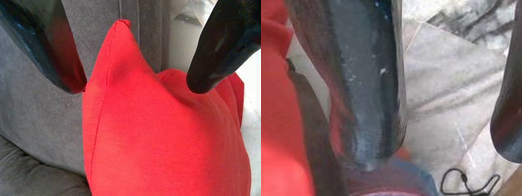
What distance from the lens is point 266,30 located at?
1.522 feet

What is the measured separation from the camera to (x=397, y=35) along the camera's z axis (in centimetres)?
6.5

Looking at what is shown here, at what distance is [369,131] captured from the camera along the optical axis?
3.17 inches

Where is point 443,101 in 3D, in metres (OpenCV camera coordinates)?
(0.123, 0.008, 0.904)

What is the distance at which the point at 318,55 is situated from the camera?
2.51 inches

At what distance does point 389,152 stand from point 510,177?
42.74 inches

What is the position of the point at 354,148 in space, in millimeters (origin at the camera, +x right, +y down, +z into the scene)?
(-9, 12, 88)

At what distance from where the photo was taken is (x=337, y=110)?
0.257 ft

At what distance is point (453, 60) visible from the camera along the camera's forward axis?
84.5 centimetres

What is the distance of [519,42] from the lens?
3.38 inches

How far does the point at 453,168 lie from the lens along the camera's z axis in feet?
3.411

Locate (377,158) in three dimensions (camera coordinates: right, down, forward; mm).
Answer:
(-3, 15, 93)

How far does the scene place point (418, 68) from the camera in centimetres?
84.3

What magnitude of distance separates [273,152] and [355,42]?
0.870 feet

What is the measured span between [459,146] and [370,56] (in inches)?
37.95
